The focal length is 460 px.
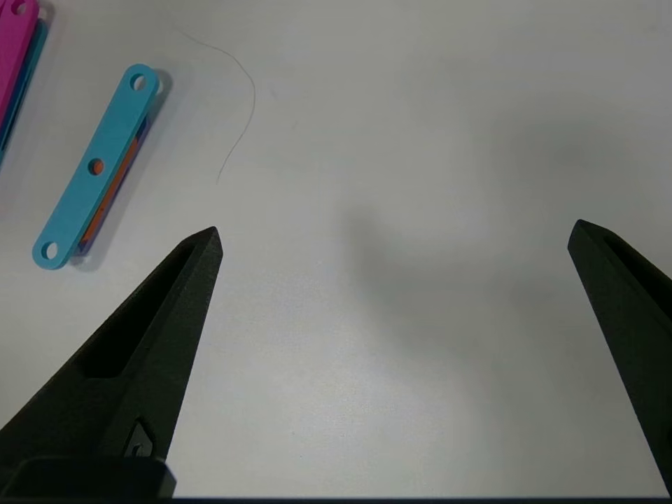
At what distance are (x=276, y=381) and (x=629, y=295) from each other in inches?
6.74

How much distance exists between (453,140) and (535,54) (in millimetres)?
58

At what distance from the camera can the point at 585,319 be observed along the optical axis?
201 mm

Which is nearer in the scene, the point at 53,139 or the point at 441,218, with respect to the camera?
the point at 441,218

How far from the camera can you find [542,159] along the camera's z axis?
0.700ft

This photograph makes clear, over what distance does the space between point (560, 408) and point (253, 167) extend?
0.189 metres

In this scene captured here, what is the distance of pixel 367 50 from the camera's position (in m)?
0.237

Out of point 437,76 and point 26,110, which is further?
point 26,110

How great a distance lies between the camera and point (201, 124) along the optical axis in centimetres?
25.0

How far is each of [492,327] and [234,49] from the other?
0.650ft

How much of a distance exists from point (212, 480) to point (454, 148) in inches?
7.96

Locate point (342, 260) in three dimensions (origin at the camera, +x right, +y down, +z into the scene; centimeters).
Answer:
(0.4, 0.4, 22.6)

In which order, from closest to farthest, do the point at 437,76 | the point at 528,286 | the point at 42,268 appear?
the point at 528,286 < the point at 437,76 < the point at 42,268

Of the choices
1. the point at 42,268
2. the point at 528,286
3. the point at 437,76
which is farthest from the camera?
the point at 42,268

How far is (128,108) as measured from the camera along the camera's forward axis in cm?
24.6

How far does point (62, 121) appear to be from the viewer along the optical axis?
26.8cm

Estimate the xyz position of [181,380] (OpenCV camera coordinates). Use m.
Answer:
(-0.033, 0.027, 0.098)

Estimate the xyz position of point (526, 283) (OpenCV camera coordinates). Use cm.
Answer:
(8.9, 1.5, 20.8)

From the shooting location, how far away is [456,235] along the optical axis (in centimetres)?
21.7

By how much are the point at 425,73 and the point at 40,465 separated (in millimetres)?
222

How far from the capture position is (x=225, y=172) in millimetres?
244

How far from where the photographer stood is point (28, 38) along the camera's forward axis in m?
0.266

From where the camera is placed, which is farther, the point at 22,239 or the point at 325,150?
the point at 22,239
